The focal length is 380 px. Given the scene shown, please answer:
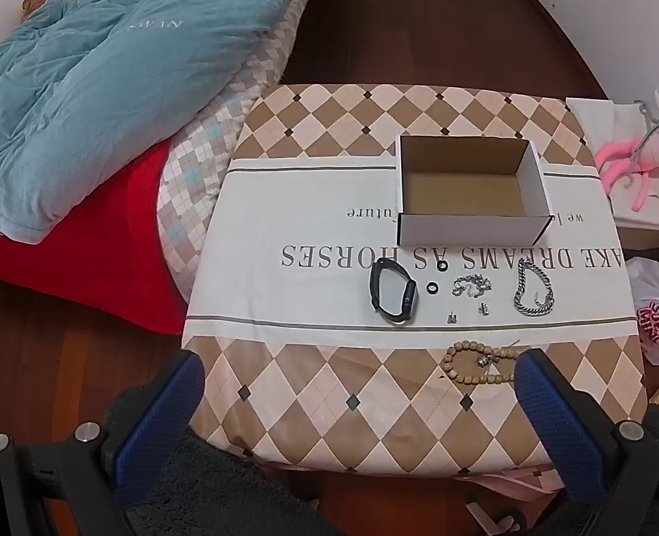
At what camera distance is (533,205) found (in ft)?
1.341

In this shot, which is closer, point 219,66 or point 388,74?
point 219,66

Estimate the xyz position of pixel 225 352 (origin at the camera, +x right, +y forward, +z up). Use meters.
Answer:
(-0.121, 0.416, -0.099)

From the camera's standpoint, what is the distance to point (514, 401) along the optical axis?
350 millimetres

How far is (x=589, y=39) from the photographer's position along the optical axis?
0.994 m

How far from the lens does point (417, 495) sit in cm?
67.7

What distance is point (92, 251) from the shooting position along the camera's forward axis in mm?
534

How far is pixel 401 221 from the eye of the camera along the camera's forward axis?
1.302 ft

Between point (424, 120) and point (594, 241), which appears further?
point (424, 120)

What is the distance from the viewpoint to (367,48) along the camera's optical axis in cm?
133.1

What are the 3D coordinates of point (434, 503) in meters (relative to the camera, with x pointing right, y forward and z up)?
(0.213, 0.664, -0.510)

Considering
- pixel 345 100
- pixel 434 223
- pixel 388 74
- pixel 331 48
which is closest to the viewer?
pixel 434 223

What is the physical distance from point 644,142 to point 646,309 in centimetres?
44.3

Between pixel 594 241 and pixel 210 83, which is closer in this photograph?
pixel 594 241

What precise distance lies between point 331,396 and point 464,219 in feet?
0.778

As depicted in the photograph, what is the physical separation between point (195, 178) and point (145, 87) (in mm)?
159

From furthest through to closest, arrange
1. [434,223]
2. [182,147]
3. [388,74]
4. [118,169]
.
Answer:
[388,74], [182,147], [118,169], [434,223]

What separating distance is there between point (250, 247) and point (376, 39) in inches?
51.65

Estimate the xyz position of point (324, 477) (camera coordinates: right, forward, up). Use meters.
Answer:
(-0.017, 0.723, -0.455)

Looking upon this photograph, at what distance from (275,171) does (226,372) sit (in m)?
0.284

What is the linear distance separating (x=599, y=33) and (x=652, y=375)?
1213 mm

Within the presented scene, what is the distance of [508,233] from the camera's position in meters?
0.397

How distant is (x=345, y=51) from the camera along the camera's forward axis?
1.338m
